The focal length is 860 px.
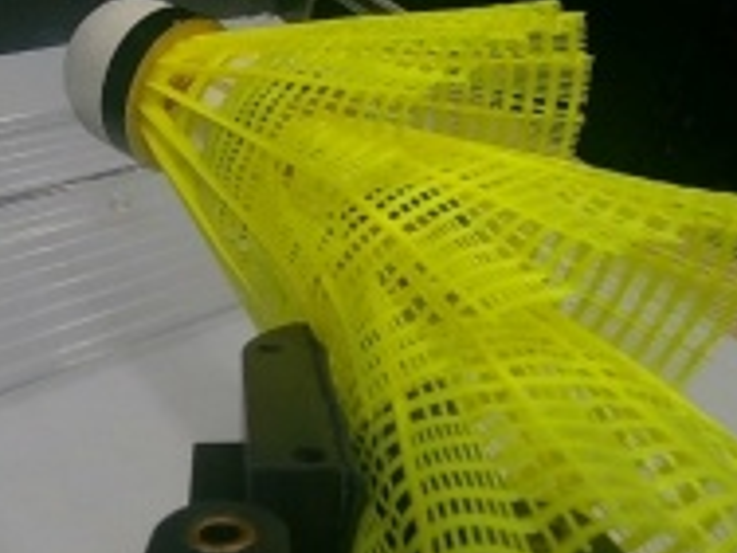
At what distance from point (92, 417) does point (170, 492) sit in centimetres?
3.8

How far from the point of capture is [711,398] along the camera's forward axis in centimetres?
35.6

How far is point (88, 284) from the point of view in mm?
258

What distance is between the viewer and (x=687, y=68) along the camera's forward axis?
1609 mm

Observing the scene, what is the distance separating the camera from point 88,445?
0.837 feet

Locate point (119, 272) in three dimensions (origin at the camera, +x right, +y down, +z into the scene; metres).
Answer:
(-0.080, -0.001, 0.265)

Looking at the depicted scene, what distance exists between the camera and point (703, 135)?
1955mm

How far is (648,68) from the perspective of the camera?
1.524m

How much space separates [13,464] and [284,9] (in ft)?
0.947

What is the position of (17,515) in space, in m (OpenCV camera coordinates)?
(-0.100, 0.068, 0.229)

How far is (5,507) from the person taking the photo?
0.753ft

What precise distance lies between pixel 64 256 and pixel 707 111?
190.2 cm

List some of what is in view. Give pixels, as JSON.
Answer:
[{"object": "shuttlecock", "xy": [444, 300]}]

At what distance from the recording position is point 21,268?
0.232m

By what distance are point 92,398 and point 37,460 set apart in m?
0.031
